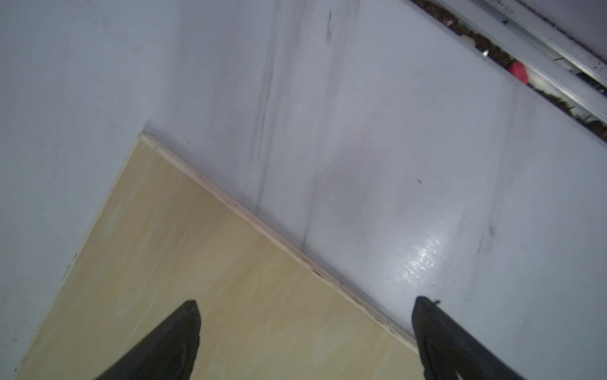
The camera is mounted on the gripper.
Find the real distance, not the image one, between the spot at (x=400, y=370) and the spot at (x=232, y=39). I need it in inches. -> 8.3
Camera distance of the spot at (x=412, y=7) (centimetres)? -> 12.0
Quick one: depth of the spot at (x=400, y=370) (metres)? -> 0.138
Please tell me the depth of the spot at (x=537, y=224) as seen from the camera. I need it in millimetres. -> 123
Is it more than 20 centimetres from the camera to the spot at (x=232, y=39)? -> No.
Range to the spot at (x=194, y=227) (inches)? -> 5.7
